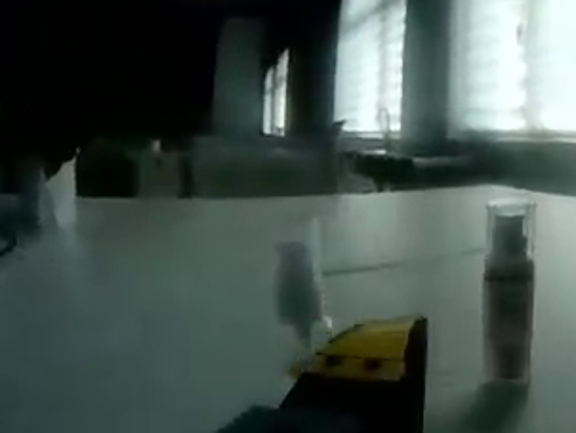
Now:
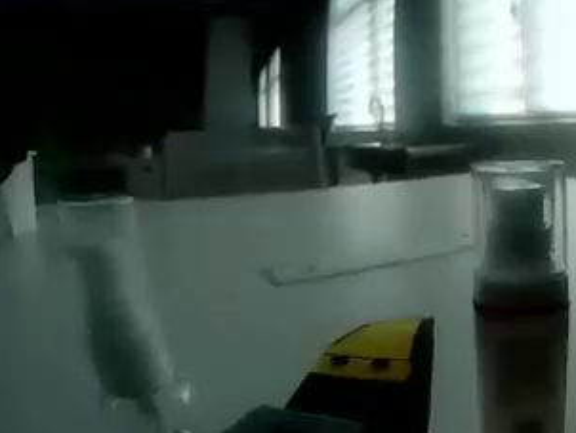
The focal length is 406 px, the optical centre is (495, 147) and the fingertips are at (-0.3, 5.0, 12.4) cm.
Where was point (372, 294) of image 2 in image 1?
[374, 294]
